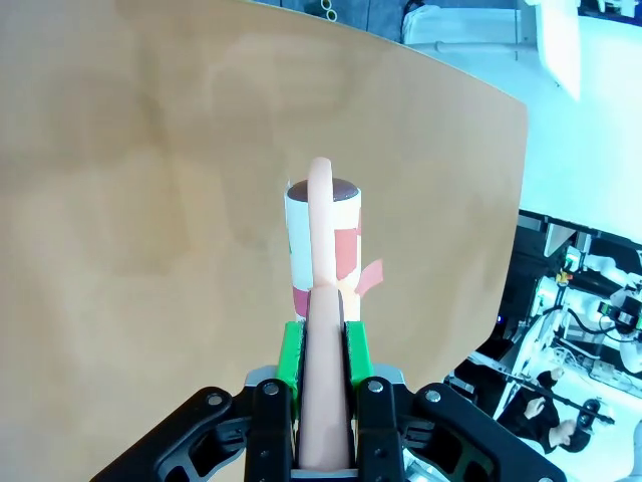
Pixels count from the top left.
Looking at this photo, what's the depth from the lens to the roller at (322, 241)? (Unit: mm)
roughly 156 mm
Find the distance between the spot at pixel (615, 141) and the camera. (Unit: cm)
roughly 95.4 cm
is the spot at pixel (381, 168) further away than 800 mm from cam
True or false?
false
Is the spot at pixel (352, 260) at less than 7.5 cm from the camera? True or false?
false
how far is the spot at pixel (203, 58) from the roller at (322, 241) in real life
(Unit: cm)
roughly 17.7 cm
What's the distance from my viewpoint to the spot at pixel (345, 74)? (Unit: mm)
roughly 325 mm
